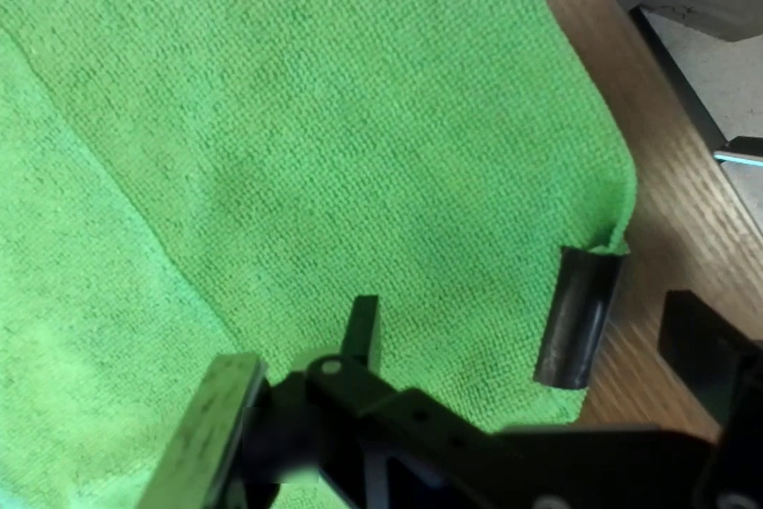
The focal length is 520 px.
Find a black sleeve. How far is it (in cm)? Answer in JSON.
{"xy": [581, 317], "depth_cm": 16.1}
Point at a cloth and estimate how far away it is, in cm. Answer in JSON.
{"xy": [337, 177], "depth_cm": 17.4}
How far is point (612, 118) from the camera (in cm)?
15.7
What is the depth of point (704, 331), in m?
0.137
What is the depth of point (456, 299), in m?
0.179
